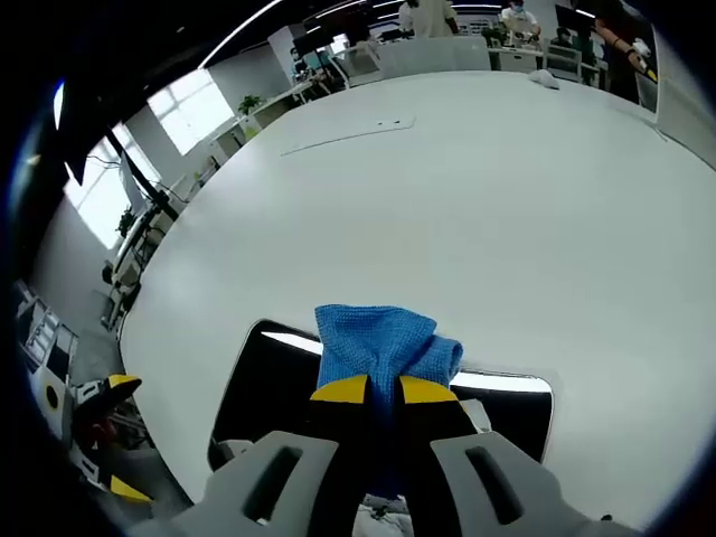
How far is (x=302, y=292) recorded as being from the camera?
0.20m

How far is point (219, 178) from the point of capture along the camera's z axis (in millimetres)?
572

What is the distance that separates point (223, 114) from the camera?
3.27m

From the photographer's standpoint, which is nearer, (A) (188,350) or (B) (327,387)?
(B) (327,387)

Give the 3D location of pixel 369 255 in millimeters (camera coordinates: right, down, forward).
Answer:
(-1, -14, 194)

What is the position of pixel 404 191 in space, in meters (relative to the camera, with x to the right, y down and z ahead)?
(0.034, -0.082, 0.229)

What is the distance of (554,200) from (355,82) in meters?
2.05

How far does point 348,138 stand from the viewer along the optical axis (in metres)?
0.37

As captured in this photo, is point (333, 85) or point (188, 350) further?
point (333, 85)

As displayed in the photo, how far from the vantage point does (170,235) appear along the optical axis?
0.49m

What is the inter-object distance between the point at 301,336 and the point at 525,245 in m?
0.18

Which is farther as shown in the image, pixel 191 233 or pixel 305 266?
pixel 191 233

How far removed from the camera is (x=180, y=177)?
3.00m

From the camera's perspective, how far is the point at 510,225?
16.7 centimetres

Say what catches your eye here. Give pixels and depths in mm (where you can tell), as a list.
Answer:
- mirror (263, 375)
- cloth (380, 347): 108 mm

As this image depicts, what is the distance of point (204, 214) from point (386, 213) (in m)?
0.46

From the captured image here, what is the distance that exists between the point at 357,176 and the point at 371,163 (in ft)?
0.10

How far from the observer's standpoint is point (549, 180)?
0.589 ft
